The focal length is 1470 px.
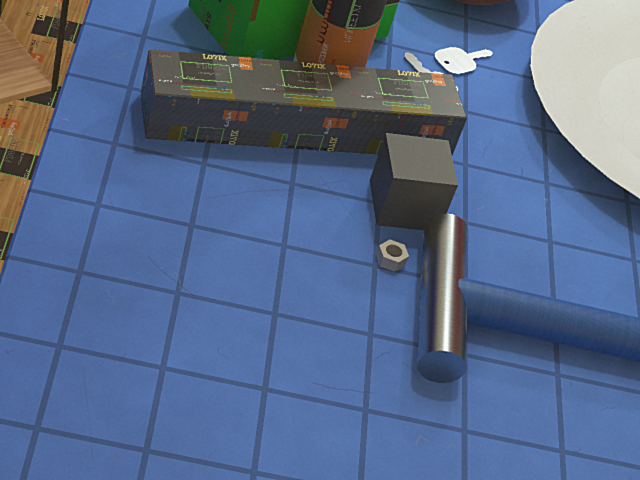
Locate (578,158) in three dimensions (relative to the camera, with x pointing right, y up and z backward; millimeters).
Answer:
(173, 55, -983)

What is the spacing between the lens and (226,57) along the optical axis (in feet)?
2.994

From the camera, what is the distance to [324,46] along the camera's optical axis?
938 mm

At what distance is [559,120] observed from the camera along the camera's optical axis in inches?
38.36

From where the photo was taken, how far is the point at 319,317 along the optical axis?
2.710 feet

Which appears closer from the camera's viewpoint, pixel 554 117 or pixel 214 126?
pixel 214 126

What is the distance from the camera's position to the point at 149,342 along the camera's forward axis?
0.785 metres

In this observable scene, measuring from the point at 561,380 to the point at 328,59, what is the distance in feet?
0.852

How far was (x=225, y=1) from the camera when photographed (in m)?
0.959

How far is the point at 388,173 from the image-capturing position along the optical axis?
876mm

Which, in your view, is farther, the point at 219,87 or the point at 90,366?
the point at 219,87

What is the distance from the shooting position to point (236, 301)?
0.820m

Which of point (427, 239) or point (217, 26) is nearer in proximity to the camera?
point (427, 239)

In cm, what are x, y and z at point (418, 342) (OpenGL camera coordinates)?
(5.5, -5.7, -81.9)

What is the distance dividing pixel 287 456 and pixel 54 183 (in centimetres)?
22.3

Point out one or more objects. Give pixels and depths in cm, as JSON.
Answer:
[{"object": "box", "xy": [293, 103], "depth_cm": 89.6}, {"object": "cube", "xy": [412, 181], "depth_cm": 86.7}]

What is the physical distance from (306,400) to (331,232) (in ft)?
0.434

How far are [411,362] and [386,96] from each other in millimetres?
190
